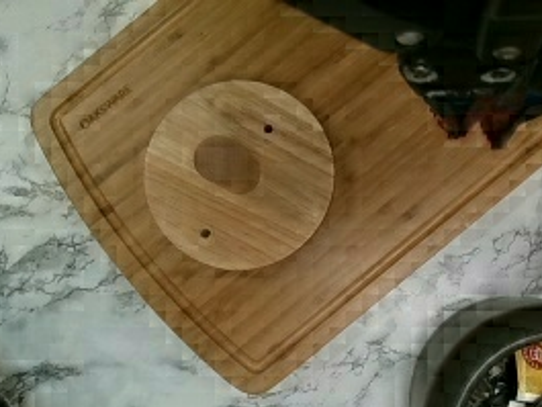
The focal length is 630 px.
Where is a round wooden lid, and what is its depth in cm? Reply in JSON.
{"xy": [219, 152], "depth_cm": 40.7}
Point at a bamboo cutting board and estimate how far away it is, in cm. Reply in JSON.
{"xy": [256, 315], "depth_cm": 49.0}
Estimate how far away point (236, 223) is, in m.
0.470
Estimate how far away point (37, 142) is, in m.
0.521
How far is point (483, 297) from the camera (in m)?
0.505
